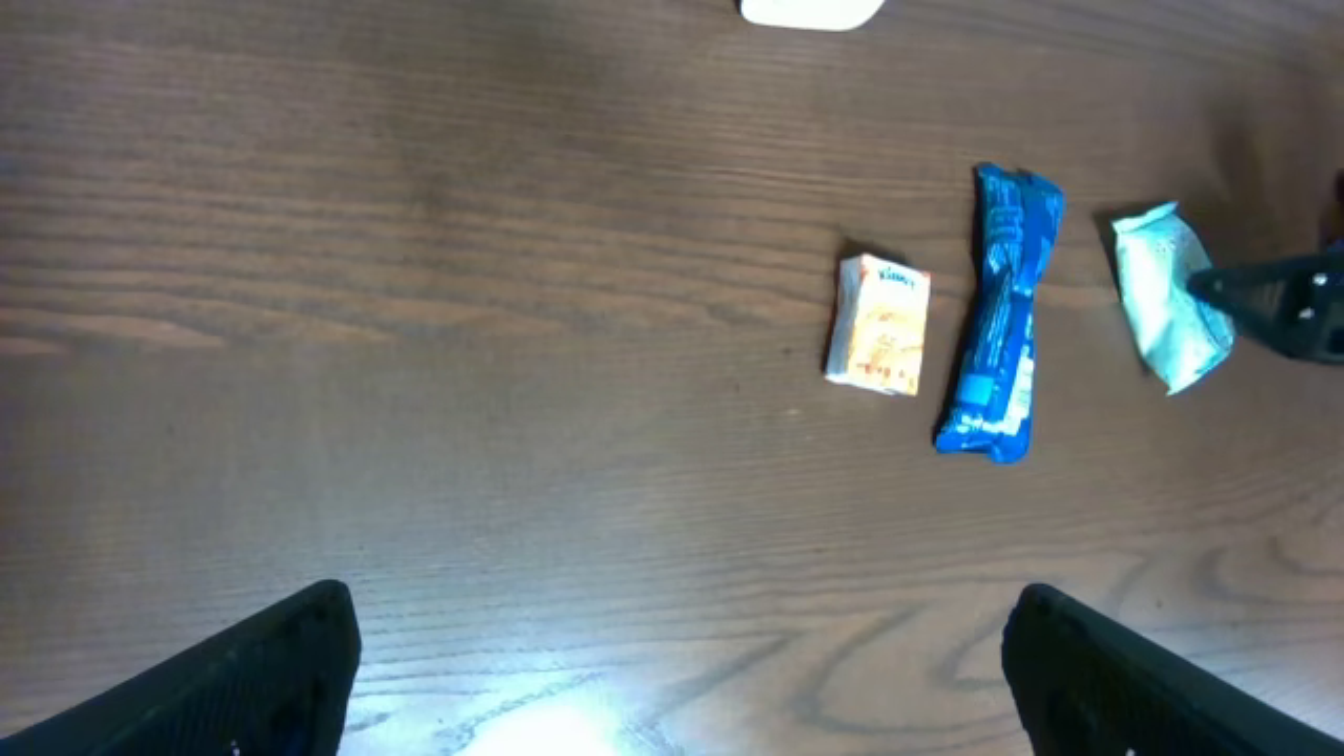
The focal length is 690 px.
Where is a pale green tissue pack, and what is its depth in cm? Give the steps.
Position in the image: (1183, 328)
Edges: (1142, 216), (1200, 376)
Size in the image = √((1200 − 1142)² + (376 − 216)²) = 170 px
Actual size ≈ 12.5 cm
Depth = focal length × actual size / size in the image = 690 × 12.5 / 170 = 50.7 cm
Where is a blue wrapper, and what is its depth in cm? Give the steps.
Position in the image: (988, 427)
Edges: (980, 452), (1023, 176)
Size in the image = √((1023 − 980)² + (452 − 176)²) = 279 px
Actual size ≈ 18.8 cm
Depth = focal length × actual size / size in the image = 690 × 18.8 / 279 = 46.5 cm
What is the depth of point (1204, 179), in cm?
53.5
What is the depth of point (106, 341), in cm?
30.2
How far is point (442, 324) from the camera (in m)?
0.347
